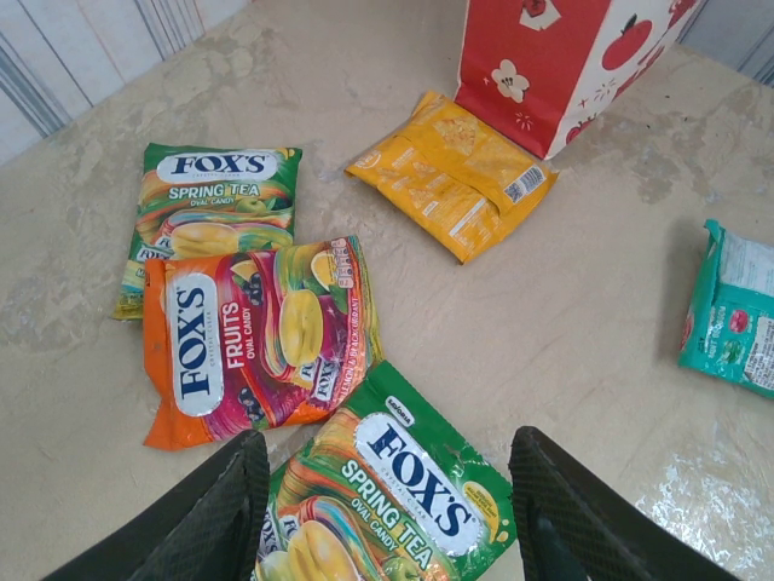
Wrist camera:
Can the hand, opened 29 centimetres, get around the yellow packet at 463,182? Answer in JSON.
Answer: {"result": true}
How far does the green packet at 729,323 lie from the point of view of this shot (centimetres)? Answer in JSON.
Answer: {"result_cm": 33.6}
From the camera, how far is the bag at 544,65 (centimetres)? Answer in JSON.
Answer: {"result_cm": 36.5}
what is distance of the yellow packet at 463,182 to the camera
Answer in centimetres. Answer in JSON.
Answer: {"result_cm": 40.0}
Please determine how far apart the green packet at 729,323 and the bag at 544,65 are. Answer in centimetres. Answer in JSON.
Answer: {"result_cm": 23.6}
